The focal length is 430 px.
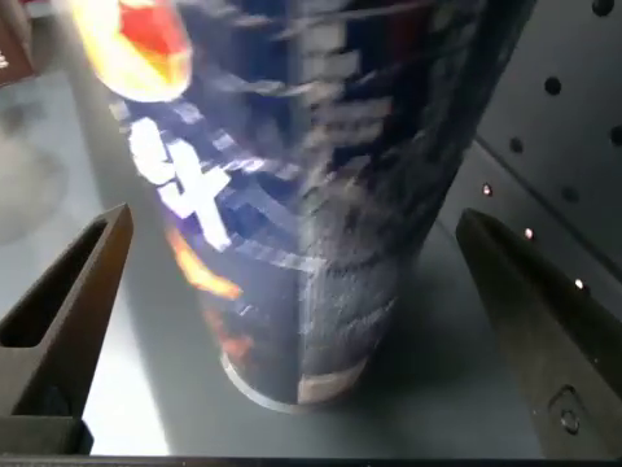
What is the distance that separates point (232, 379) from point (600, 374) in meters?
0.147

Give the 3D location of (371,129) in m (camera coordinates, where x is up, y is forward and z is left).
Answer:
(0.015, 0.064, -0.009)

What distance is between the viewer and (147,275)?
0.217m

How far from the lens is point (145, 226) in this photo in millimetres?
233

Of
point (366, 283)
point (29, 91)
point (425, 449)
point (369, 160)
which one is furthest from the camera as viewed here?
point (29, 91)

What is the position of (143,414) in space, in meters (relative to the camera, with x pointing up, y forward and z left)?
(-0.080, 0.181, 0.074)

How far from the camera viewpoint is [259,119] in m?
0.061

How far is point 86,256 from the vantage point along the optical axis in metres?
0.094

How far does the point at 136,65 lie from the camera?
6.0 cm

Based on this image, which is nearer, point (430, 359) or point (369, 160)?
point (369, 160)

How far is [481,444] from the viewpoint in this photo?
0.597 ft

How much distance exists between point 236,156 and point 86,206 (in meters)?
0.209

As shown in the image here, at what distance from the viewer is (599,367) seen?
0.076 metres

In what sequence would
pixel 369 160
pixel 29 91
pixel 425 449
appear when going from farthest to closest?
pixel 29 91 → pixel 425 449 → pixel 369 160

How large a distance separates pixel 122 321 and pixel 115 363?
0.070 ft

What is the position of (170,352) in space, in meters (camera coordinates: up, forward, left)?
(-0.057, 0.196, 0.067)

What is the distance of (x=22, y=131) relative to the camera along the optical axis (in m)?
0.268

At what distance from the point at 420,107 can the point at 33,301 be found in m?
0.081

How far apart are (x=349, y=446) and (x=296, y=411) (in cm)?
2.6

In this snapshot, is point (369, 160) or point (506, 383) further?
point (506, 383)

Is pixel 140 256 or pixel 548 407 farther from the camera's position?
pixel 140 256

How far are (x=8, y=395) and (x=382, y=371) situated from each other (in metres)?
0.162

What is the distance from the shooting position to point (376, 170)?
7.2 cm
